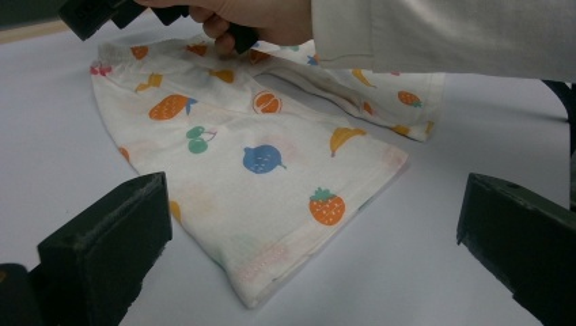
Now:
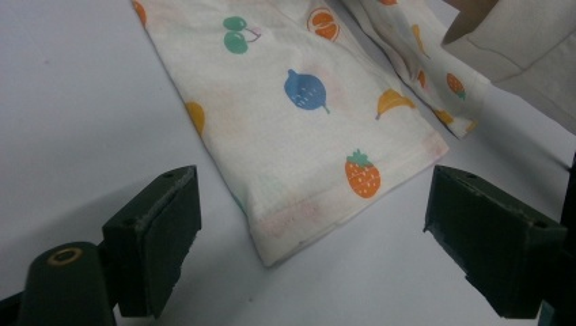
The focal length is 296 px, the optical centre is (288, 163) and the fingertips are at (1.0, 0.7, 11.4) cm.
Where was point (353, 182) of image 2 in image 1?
[318, 216]
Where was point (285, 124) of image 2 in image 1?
[249, 190]
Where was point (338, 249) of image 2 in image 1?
[317, 277]
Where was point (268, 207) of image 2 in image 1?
[241, 259]
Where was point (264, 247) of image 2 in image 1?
[242, 293]
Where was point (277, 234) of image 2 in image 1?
[251, 278]
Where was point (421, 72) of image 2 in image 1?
[365, 103]
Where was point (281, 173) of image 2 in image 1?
[251, 229]
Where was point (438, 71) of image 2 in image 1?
[385, 94]
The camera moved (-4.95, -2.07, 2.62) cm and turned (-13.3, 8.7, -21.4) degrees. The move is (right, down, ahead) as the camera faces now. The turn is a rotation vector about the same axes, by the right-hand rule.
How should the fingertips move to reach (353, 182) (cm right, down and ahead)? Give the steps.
Same point in image 1: (318, 216)
Lens distortion: small
Corrected for the turn = (318, 216) rotated by (13.3, -8.7, 21.4) degrees = (265, 147)
Disparity in x = 265 - 353 = -88 px
Pixels from centre = 265 - 288 = -23 px
Depth = (focal length × move right - pixels from centre × move ahead) / disparity = (296 × (-4.95) - (-23) × 2.62) / (-88) = (-1465.2 - (-60.26)) / (-88) = -1404.94 / (-88) = 16.0 cm
Right of the camera = (x - centre x) × depth / focal length = (353 - 288) × 16.0 / 296 = 3.5 cm
Down from the camera = (y - centre y) × depth / focal length = (182 - 163) × 16.0 / 296 = 1.0 cm
From the fingertips = (right, down, depth) - fingertips = (3.5, 1.0, 16.0) - (1.0, 0.7, 11.4) = (2.5, 0.3, 4.6) cm
If I closed now, would that point be between the fingertips? no
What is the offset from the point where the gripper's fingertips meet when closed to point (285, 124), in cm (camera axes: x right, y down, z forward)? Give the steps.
Same point in image 1: (249, 190)
Lens distortion: small
Corrected for the turn = (249, 190) rotated by (13.3, -8.7, 21.4) degrees = (208, 97)
Disparity in x = 208 - 285 = -77 px
Pixels from centre = 208 - 288 = -80 px
Depth = (focal length × move right - pixels from centre × move ahead) / disparity = (296 × (-4.95) - (-80) × 2.62) / (-77) = (-1465.2 - (-209.6)) / (-77) = -1255.6 / (-77) = 16.3 cm
Right of the camera = (x - centre x) × depth / focal length = (285 - 288) × 16.3 / 296 = -0.2 cm
Down from the camera = (y - centre y) × depth / focal length = (124 - 163) × 16.3 / 296 = -2.1 cm
From the fingertips = (right, down, depth) - fingertips = (-0.2, -2.1, 16.3) - (1.0, 0.7, 11.4) = (-1.2, -2.8, 4.9) cm
If I closed now, would that point be between the fingertips? no
